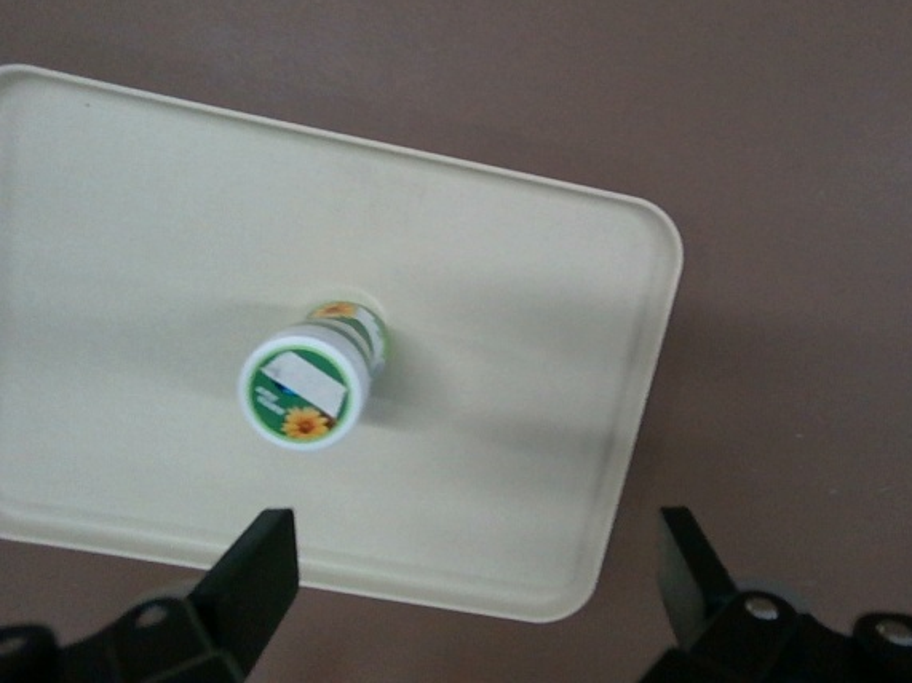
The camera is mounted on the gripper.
Is the cream tray at (527, 398) leftward or rightward of the gripper? Reply in plain English.
Answer:
Right, that's it.
Quick sanity check: is the gum at (307, 380) closer than 10 inches to the end effector tips?
Answer:
Yes
Tell me the distance from the viewpoint to the cream tray at (527, 398). Give it in inches. Reply in plain English.
Answer:
14.4 inches.
